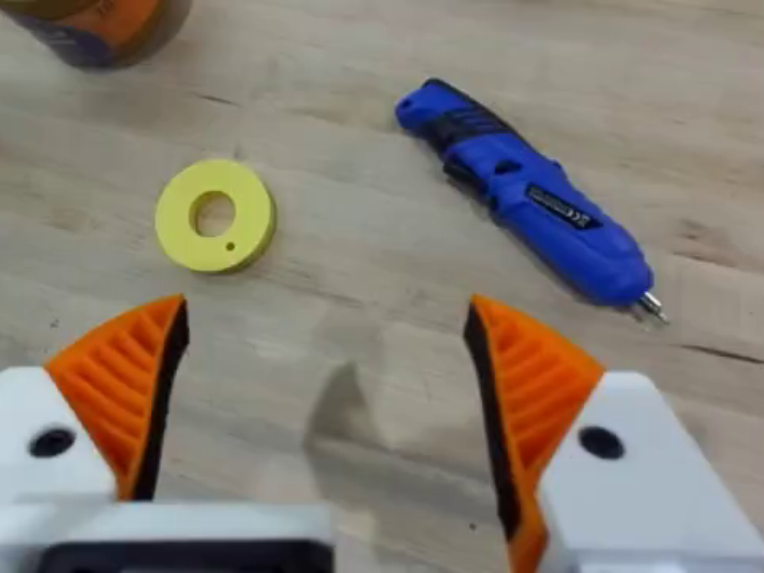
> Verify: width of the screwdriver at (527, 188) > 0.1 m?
no
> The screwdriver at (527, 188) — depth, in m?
0.382 m
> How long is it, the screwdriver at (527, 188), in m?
0.228 m
